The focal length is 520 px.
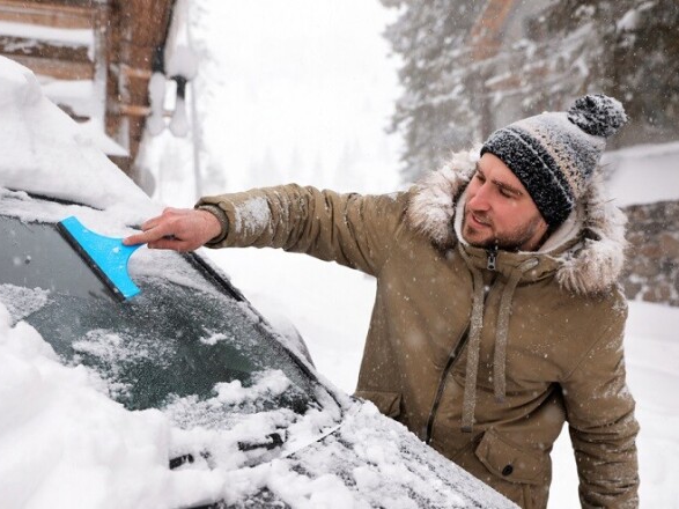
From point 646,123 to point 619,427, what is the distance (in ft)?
21.1

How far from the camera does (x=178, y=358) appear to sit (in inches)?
53.6

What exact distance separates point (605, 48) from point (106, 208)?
7.78m

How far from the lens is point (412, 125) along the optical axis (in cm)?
1256

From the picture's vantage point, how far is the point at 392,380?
2.13 metres

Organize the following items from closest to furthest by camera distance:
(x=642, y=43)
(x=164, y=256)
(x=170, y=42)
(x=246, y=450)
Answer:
(x=246, y=450)
(x=164, y=256)
(x=170, y=42)
(x=642, y=43)

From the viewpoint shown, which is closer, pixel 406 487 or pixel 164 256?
pixel 406 487

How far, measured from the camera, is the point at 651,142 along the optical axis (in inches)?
278

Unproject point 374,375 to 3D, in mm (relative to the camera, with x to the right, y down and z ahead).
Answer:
(147, 512, 2208)

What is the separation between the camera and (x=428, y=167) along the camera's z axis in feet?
40.9

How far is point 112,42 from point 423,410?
5242mm

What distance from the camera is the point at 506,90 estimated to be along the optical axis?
31.9 ft

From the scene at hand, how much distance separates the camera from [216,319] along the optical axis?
5.29 ft

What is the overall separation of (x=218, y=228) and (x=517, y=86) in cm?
895

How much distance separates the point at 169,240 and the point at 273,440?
0.72 meters

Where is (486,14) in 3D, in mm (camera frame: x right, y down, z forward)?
(2853, -4664, 10173)

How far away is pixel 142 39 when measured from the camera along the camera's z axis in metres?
5.45

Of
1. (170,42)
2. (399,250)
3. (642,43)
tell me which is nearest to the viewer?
(399,250)

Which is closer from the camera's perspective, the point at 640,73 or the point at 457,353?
the point at 457,353

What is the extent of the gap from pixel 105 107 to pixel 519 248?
518 cm

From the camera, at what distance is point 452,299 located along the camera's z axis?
196 cm

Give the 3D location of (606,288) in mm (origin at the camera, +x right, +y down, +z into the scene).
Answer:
(962, 123, 1894)
